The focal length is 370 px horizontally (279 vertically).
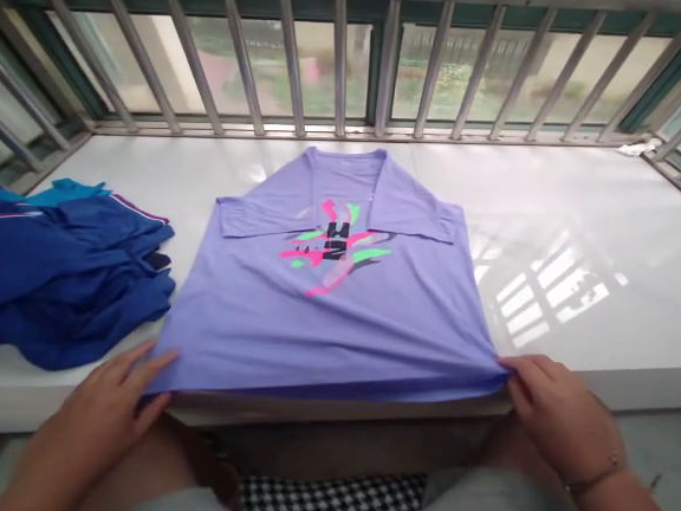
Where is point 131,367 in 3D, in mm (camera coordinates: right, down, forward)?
(-248, 167, 524)

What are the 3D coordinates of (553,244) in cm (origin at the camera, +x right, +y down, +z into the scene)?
(83.9, -5.7, 139.4)

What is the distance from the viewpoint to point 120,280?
58.8cm

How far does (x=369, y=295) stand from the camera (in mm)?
604

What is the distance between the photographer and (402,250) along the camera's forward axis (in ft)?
2.184

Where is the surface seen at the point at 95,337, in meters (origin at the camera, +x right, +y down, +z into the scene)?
(-0.316, 0.130, 0.562)

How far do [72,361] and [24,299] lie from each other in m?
0.122

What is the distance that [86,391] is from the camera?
499 mm

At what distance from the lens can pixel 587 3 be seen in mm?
515

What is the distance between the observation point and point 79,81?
809 millimetres

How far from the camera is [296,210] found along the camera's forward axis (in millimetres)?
721

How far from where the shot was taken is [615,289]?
3.726 feet

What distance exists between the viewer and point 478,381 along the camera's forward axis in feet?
1.728
